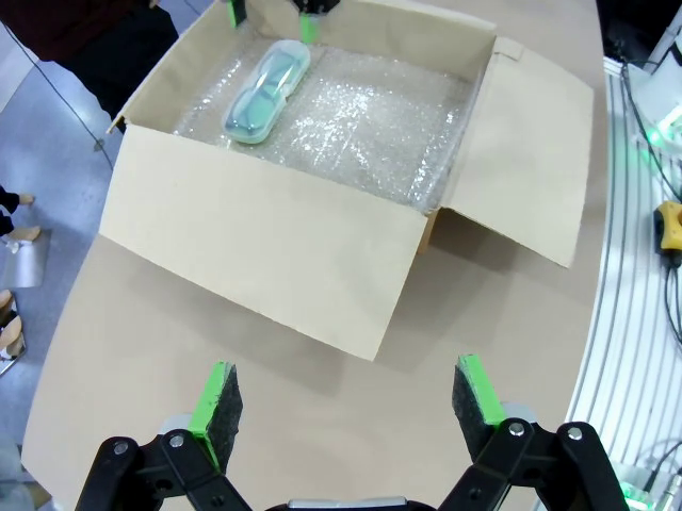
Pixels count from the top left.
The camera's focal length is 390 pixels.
Query: Need the closer of the box seen at (x=268, y=245) and the mint-green case seen at (x=268, y=87) to the camera.
Result: box
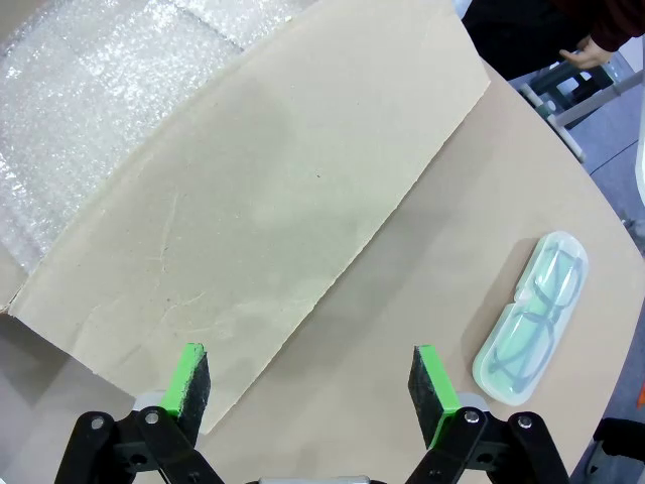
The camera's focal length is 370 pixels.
Query: Need the closer of the bubble-lined box seen at (x=263, y=202) and the mint-green case seen at (x=531, y=318) to the camera.
Result: bubble-lined box
